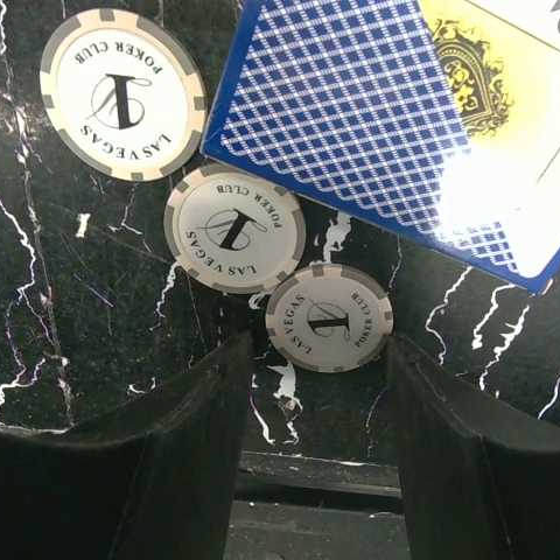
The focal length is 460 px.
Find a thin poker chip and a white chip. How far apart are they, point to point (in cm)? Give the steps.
Thin poker chip: pixel (124, 92), depth ≈ 11.1 cm
White chip: pixel (235, 230), depth ≈ 12.9 cm
Difference in the image plane ≈ 4.0 cm
Depth difference = 12.9 - 11.1 = 1.8 cm
Straight-line distance = sqrt(difference in the image plane^2 + depth difference^2) = sqrt(4.0^2 + 1.8^2) = 4.4 cm
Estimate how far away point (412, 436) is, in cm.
10.7
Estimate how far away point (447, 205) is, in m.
0.106
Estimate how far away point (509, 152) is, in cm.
9.9
